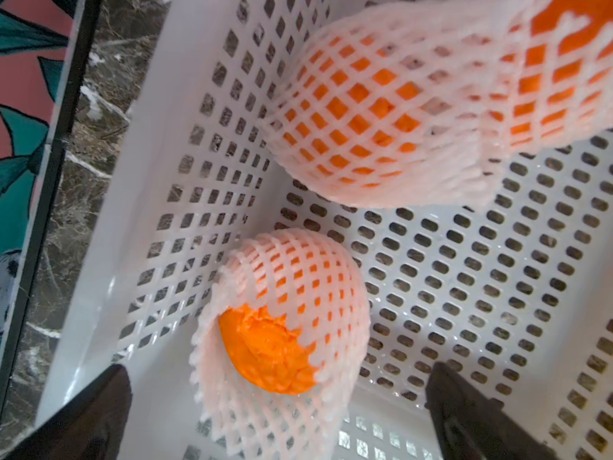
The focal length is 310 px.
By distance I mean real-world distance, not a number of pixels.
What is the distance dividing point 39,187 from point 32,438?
9.97 inches

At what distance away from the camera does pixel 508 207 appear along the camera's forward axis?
0.629ft

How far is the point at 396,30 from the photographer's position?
0.103 m

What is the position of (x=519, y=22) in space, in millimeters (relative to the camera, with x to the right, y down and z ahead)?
(62, -57, 93)

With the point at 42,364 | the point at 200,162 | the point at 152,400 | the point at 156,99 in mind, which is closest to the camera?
the point at 156,99

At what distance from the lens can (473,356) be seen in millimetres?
204

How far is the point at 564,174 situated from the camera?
18.8cm

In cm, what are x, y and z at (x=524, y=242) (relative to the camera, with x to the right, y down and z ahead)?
(12.6, 0.6, 19.4)

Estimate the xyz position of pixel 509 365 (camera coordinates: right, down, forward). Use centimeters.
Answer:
(12.0, 7.5, 20.5)

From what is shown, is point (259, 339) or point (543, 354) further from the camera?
point (543, 354)

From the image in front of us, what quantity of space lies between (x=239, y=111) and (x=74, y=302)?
88mm

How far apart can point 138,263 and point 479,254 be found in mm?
185

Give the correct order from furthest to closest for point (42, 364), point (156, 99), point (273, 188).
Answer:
point (42, 364), point (273, 188), point (156, 99)

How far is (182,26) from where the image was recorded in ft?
0.270

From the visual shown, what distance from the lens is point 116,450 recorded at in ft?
0.288

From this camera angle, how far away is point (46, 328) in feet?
0.677

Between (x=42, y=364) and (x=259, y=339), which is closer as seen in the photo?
(x=259, y=339)

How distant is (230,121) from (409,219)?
0.404 ft

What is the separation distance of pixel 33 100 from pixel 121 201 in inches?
8.39

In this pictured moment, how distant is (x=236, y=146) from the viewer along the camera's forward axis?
5.25 inches

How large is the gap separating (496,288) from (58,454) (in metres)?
0.216

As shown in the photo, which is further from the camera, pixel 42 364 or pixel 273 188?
pixel 42 364

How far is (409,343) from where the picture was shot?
20.6 centimetres
